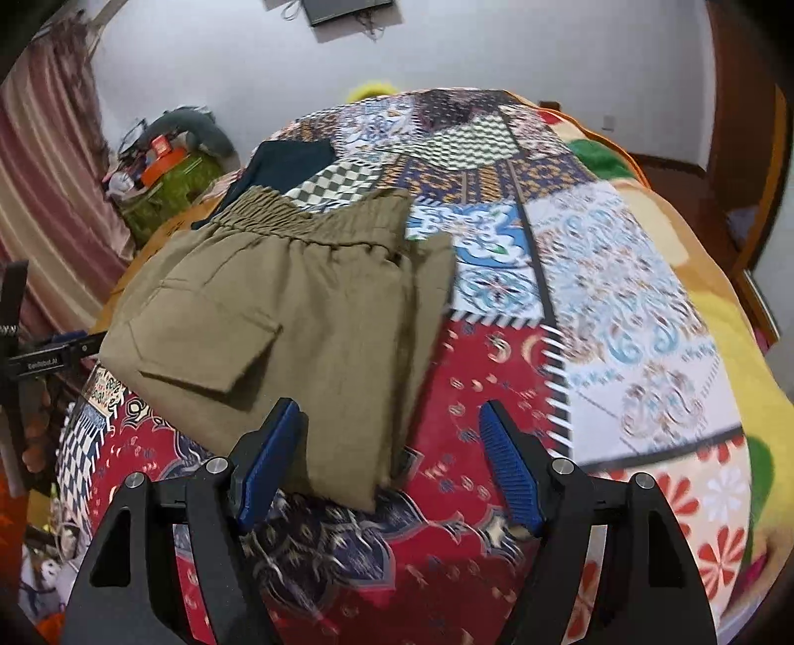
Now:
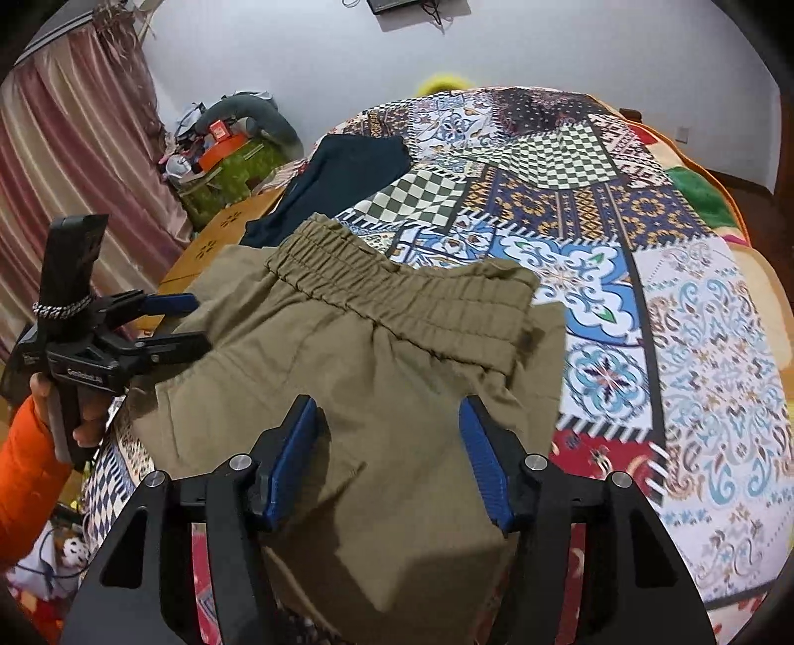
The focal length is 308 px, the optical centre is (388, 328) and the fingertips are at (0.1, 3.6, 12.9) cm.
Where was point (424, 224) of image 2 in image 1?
[343, 201]
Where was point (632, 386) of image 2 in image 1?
[522, 292]
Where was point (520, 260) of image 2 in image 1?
[423, 219]
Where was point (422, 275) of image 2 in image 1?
[329, 214]
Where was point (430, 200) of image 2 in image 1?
[349, 184]
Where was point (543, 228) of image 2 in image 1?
[447, 198]
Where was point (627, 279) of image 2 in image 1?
[518, 223]
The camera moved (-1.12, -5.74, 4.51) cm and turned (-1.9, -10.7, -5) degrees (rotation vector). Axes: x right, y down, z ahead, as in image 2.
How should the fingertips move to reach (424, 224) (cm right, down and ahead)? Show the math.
Same point in image 1: (343, 201)
Lens distortion: too large to triangulate
Estimated depth ~ 28.5 cm
Right of the camera ~ 3.4 cm
Down from the camera ~ -10.2 cm
From the fingertips = (right, down, depth) - fingertips = (3.4, -10.2, 28.5) - (0.1, 3.6, 12.9) = (3.3, -13.8, 15.6) cm
Between the fingers? no
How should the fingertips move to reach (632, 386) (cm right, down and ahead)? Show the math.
Same point in image 1: (522, 292)
Lens distortion: too large to triangulate
Estimated depth ~ 13.9 cm
Right of the camera ~ 14.7 cm
Down from the camera ~ 3.4 cm
From the fingertips = (right, down, depth) - fingertips = (14.7, 3.4, 13.9) - (0.1, 3.6, 12.9) = (14.6, -0.2, 1.0) cm
Between the fingers? no
